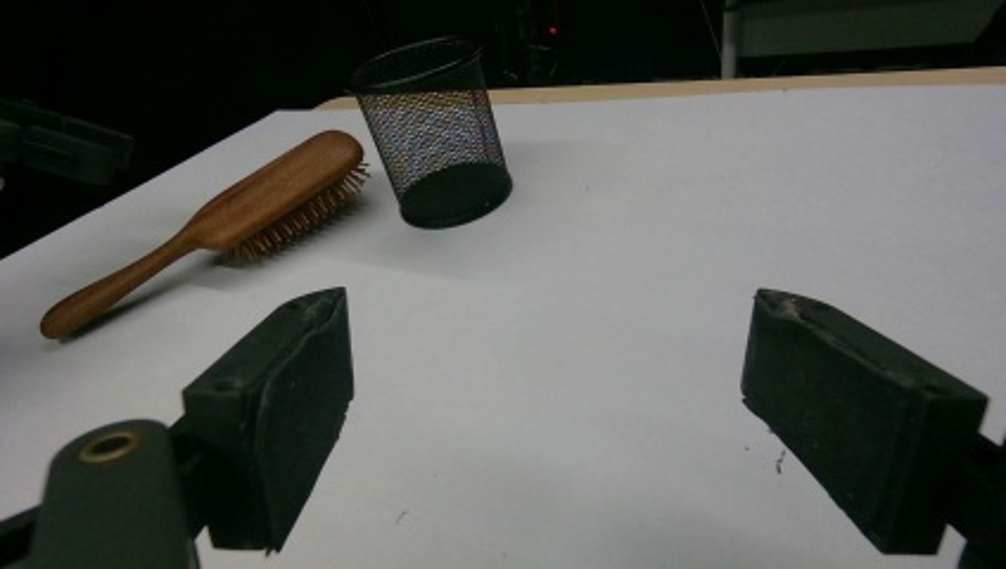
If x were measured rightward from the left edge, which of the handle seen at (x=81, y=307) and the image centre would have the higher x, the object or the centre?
the centre

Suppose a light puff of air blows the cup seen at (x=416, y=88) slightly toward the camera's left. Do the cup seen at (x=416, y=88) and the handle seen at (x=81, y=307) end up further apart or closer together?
closer together

